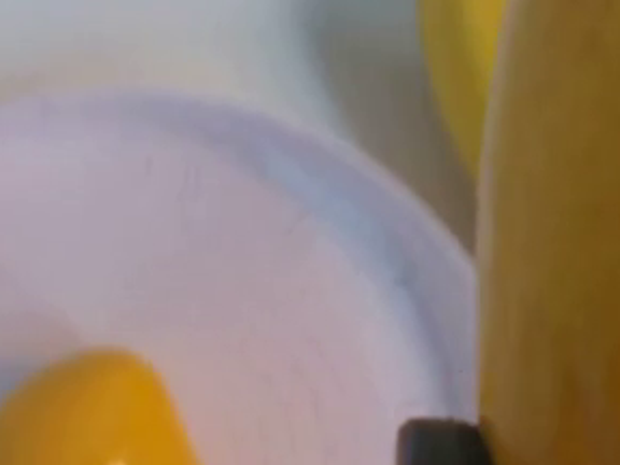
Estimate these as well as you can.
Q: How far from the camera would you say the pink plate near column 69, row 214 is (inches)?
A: roughly 11.9in
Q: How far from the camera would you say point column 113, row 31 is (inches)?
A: roughly 12.1in
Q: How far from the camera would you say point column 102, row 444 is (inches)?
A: roughly 10.4in
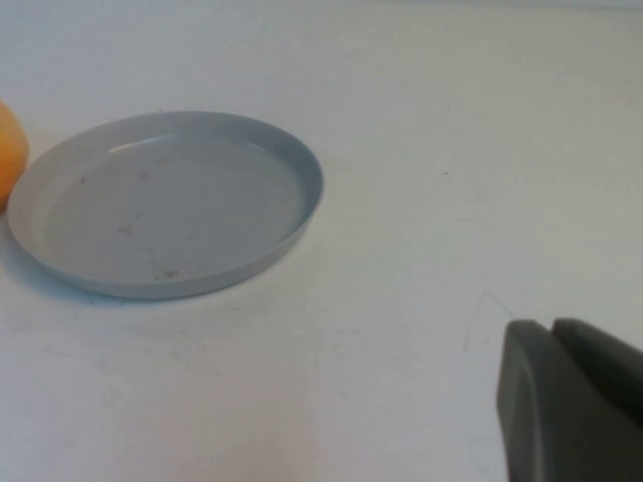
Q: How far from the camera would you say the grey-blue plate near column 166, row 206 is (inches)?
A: roughly 15.2in
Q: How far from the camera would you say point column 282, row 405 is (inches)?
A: roughly 11.1in
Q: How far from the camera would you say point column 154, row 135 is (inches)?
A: roughly 17.2in
